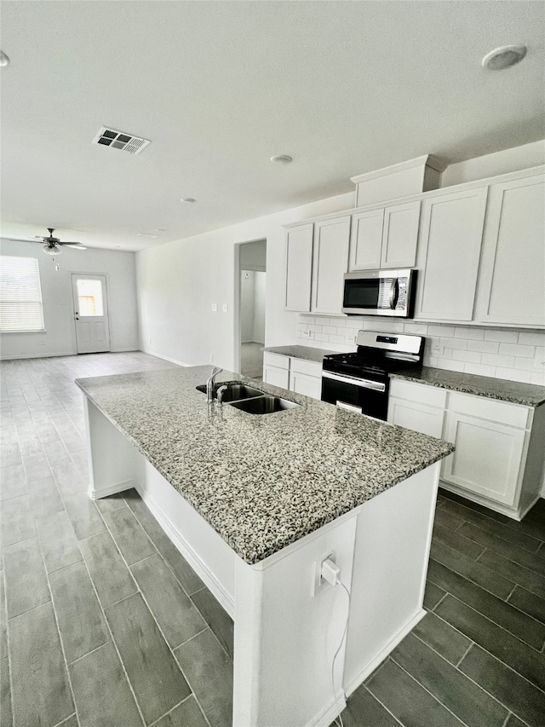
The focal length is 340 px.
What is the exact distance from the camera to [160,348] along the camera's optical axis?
8.19 meters

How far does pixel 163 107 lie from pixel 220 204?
2167 millimetres

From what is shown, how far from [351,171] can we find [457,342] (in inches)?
70.3

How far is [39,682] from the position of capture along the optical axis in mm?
1315

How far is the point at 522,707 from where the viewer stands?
4.17ft

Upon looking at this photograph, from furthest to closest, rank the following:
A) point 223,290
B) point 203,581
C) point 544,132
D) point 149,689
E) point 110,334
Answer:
1. point 110,334
2. point 223,290
3. point 544,132
4. point 203,581
5. point 149,689

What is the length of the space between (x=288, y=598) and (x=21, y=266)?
9.08m

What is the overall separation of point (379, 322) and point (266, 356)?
1.37m

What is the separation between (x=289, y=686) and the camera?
1033 mm

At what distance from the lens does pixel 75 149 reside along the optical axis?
9.12 ft

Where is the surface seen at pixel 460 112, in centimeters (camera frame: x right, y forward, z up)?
(115, 210, 154)

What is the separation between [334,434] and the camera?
4.89ft

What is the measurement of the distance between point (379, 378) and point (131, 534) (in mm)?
2152

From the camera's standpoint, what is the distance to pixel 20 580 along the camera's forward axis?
5.90 feet

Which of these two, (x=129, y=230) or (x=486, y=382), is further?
(x=129, y=230)

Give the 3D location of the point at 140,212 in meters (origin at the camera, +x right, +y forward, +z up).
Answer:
(-1.83, 4.78, 2.10)

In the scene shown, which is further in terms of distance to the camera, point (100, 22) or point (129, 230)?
point (129, 230)

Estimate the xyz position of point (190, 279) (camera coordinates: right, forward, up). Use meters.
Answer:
(-1.61, 6.70, 1.63)

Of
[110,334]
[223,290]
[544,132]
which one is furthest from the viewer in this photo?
[110,334]

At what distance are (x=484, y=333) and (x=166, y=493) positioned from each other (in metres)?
2.69

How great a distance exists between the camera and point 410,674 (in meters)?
1.37

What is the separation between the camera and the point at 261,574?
0.86 m

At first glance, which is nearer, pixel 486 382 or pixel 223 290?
pixel 486 382
